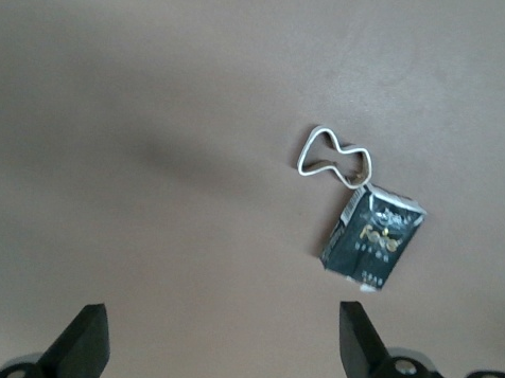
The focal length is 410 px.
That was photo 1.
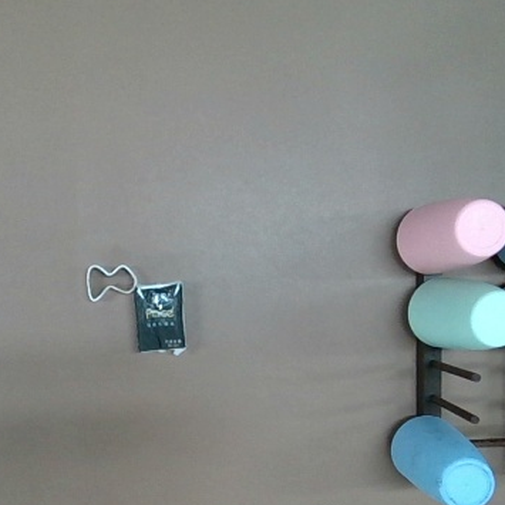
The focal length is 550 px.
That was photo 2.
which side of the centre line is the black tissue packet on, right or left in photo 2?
left
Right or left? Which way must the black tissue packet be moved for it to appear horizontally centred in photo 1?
left
